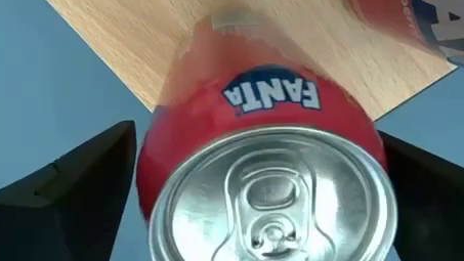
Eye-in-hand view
The red Fanta can seen at (269, 177) lies roughly 38 millimeters from the fingertips.
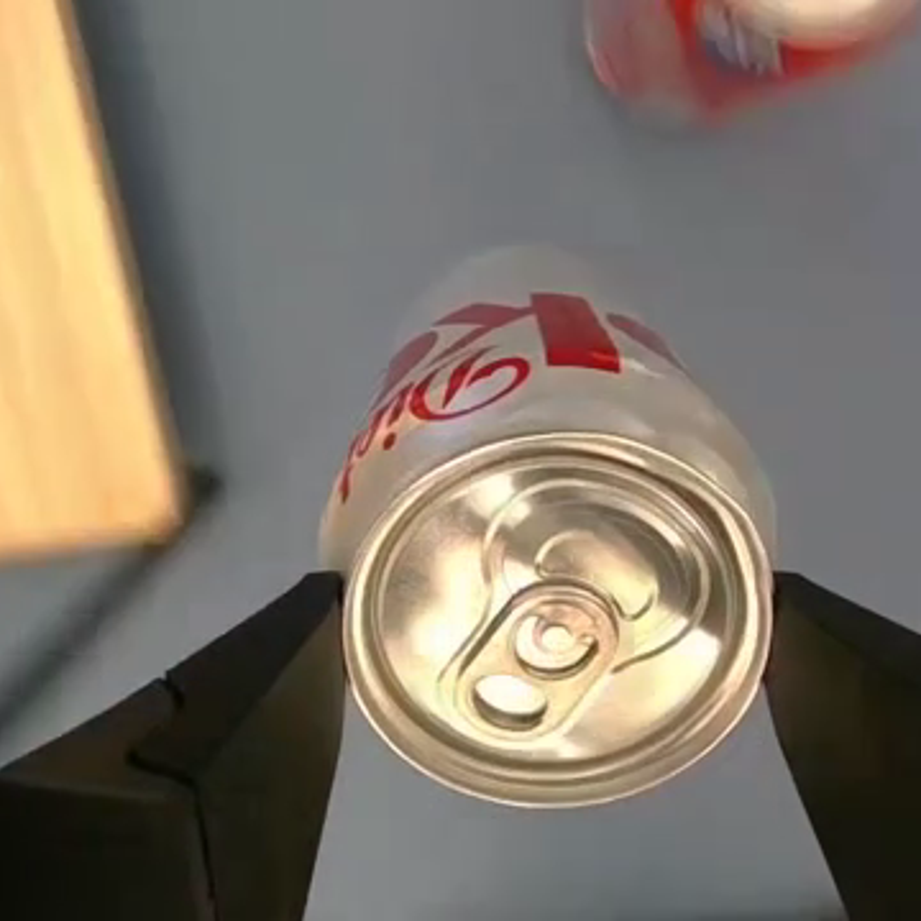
The upright silver Diet Coke can seen at (553, 602) lies roughly 11 millimeters from the fingertips.
